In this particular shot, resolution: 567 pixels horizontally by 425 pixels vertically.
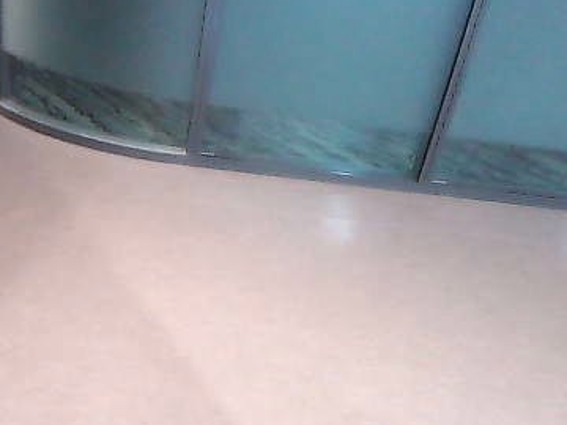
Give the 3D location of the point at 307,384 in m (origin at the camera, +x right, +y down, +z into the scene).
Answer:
(0.057, 0.404, 1.666)

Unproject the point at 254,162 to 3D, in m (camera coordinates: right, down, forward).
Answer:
(-0.113, -0.191, 2.766)

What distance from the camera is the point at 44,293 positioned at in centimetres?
176.8

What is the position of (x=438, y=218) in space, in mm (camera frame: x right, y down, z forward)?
(575, 22, 2721)

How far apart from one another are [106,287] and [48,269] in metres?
0.168

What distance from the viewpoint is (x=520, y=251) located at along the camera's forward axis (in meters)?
2.593

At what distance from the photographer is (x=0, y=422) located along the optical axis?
135.7 cm

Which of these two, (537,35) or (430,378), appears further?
(537,35)

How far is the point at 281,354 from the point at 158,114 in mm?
1273

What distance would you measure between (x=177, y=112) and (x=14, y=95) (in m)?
0.658

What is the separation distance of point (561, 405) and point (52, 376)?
1.226 metres

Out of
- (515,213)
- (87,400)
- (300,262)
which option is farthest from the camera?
(515,213)

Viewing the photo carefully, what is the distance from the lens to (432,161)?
9.245 feet

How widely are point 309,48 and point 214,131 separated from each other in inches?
18.14

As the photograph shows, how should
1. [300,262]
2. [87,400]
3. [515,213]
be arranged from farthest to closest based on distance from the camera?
[515,213] > [300,262] > [87,400]

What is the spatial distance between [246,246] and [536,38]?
4.295 feet

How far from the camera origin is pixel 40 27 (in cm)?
261.4

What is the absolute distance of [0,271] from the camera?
1814mm

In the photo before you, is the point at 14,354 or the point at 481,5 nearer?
the point at 14,354

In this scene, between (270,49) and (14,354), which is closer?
(14,354)

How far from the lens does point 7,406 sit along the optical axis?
4.590ft

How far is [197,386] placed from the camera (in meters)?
1.576

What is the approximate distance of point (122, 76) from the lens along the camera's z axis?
2616 millimetres
